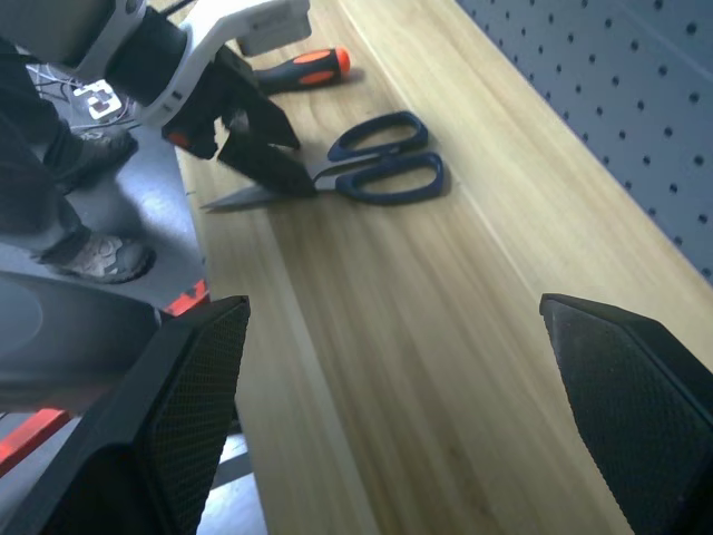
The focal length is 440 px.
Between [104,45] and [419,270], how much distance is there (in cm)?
21.2

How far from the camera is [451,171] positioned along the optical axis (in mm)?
325

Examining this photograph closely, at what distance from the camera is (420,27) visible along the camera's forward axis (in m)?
0.41

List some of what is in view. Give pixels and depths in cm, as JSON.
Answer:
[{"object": "orange-and-black screwdriver", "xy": [292, 69], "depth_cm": 36.4}]

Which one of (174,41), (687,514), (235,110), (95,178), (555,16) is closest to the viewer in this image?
(687,514)

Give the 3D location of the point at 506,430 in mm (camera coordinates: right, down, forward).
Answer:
(86, 90, 241)

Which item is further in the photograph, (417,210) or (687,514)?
(417,210)

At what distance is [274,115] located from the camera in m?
0.31

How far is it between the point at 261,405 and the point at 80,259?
0.92m

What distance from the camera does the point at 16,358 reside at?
280mm

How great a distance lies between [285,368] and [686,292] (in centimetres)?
24.9

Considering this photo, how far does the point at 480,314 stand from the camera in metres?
0.27

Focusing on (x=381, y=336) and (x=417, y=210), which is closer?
(x=381, y=336)

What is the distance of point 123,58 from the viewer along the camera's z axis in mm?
217

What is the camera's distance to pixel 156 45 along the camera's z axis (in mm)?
219

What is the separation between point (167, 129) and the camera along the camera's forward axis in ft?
0.81

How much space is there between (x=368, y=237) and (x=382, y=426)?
0.406ft

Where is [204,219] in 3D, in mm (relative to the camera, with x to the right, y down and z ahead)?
(-108, -36, 325)
